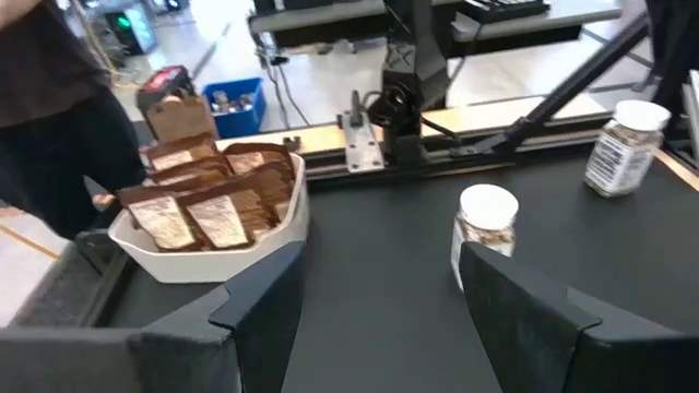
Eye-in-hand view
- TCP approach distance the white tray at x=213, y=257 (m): 0.227
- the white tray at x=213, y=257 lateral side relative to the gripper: left
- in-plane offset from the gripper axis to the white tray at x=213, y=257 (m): left by 0.155, then down by 0.125
